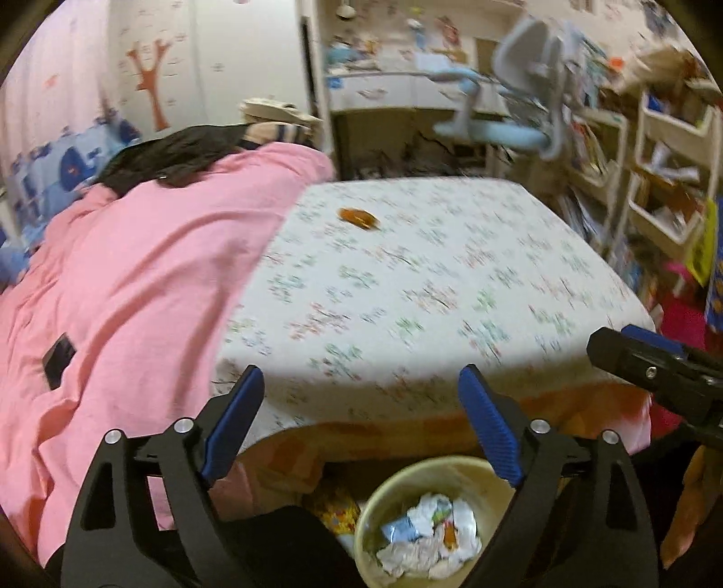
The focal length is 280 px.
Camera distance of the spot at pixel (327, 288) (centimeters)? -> 30.0 centimeters
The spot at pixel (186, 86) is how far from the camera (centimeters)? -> 94.3 centimeters
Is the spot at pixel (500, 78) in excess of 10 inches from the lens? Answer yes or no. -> yes
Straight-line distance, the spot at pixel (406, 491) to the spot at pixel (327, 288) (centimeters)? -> 31.8 centimeters
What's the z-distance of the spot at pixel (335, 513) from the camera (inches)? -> 15.0 inches
